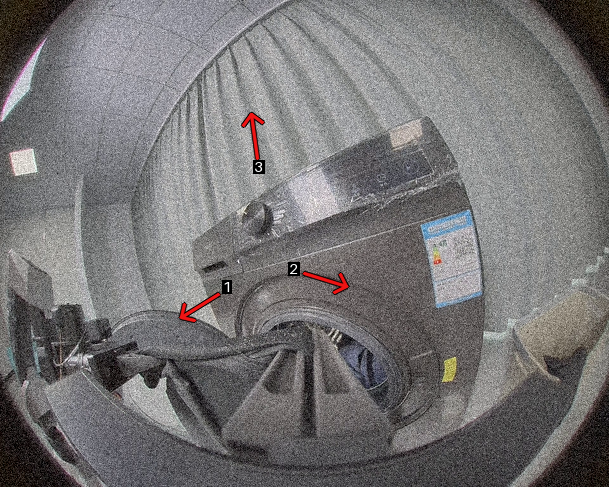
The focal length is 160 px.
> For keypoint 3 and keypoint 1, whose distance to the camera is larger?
That would be keypoint 3.
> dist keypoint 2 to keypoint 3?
Just about 123.8 cm.
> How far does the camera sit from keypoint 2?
It's roughly 23.2 cm from the lens.
